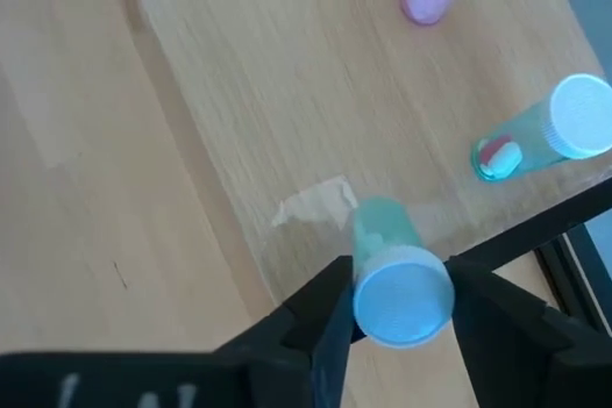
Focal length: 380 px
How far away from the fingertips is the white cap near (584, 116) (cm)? 7.9 centimetres
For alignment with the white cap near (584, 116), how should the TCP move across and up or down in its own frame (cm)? right: 6.2 centimetres, up: 4.0 centimetres
